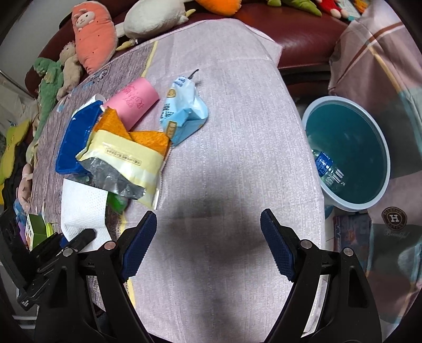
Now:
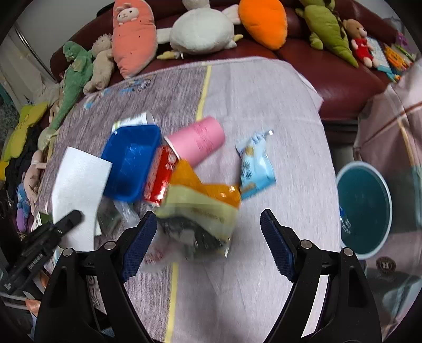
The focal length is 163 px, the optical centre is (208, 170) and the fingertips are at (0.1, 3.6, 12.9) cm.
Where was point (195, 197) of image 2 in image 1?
[110, 139]
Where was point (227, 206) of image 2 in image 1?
[148, 149]
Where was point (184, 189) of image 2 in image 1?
[102, 133]
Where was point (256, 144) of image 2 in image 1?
[180, 86]
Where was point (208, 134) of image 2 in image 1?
[136, 91]
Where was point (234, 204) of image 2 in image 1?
[160, 148]
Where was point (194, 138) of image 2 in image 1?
[122, 97]
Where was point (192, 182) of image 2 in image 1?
[114, 128]
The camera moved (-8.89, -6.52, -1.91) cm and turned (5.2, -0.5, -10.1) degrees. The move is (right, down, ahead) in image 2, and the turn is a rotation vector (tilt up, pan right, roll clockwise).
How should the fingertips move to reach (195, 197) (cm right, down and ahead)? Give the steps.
Match in image 1: (110, 139)
Lens distortion: too large to triangulate
Depth by eye ≈ 18.2 cm
Right of the camera = (x - centre x) × depth / focal length = (195 - 208) × 18.2 / 163 = -1.5 cm
Down from the camera = (y - centre y) × depth / focal length = (197 - 170) × 18.2 / 163 = 3.0 cm
Offset = (right, down, depth) - fingertips = (-1.5, 3.0, 18.2) - (0.1, 3.6, 12.9) = (-1.6, -0.6, 5.3) cm
Between the fingers? no
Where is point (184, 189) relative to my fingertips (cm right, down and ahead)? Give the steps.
Match in image 1: (102, 133)
Lens distortion: too large to triangulate
Depth by eye ≈ 18.0 cm
Right of the camera = (x - centre x) × depth / focal length = (184 - 208) × 18.0 / 163 = -2.7 cm
Down from the camera = (y - centre y) × depth / focal length = (189 - 170) × 18.0 / 163 = 2.1 cm
Offset = (right, down, depth) - fingertips = (-2.7, 2.1, 18.0) - (0.1, 3.6, 12.9) = (-2.8, -1.5, 5.1) cm
Between the fingers? no
